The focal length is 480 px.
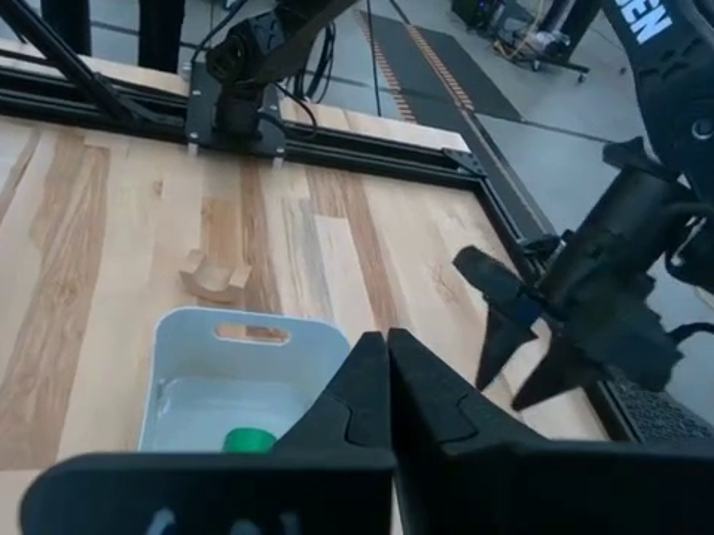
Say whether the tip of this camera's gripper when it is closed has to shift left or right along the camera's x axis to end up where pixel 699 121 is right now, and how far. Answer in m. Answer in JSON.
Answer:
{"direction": "right", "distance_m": 0.208}

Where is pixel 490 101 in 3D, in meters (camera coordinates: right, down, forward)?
(0.963, -1.208, 3.552)

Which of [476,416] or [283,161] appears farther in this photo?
[283,161]

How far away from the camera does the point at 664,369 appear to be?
1.051ft

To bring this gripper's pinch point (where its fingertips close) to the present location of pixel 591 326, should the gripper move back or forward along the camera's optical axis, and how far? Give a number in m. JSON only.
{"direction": "forward", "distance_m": 0.234}

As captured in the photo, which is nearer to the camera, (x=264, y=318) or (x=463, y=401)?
(x=463, y=401)

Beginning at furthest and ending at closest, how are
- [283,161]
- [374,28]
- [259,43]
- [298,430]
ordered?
[374,28] > [283,161] > [259,43] > [298,430]

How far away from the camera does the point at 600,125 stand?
13.107 feet

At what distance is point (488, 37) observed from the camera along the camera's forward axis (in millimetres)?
4707

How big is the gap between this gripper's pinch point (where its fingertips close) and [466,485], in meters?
0.056

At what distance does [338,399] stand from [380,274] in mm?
474

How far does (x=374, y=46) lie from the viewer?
3564mm

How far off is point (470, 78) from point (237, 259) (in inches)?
147.53

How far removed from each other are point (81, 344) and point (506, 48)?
4922 millimetres

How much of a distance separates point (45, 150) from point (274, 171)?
0.847 feet

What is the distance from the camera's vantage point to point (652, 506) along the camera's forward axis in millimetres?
36

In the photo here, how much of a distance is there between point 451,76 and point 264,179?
135.82 inches

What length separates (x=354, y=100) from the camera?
9.286ft

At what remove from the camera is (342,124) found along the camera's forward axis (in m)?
0.743

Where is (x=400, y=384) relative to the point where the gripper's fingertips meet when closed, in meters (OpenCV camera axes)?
(0.003, 0.001, -0.028)

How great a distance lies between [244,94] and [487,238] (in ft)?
1.212

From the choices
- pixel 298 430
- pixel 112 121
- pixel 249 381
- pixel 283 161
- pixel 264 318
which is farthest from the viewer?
pixel 283 161

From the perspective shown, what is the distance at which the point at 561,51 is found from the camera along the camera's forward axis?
14.654ft

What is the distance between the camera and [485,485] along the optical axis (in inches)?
1.95

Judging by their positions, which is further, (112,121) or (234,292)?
(112,121)

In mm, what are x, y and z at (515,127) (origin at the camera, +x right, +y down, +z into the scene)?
(1085, -968, 3367)

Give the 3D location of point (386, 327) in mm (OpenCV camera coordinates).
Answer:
(29, 61, 491)
